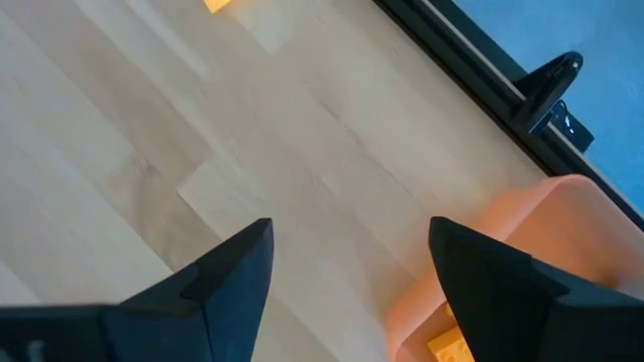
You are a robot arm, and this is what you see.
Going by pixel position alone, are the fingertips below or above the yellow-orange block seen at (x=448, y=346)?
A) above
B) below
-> A
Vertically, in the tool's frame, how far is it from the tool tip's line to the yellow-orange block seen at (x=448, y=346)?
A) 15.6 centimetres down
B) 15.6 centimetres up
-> A
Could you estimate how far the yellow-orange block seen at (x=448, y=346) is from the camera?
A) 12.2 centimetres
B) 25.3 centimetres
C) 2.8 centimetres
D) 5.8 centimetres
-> B
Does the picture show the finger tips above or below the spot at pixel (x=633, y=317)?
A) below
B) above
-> B
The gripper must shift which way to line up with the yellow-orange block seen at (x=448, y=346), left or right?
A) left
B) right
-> B
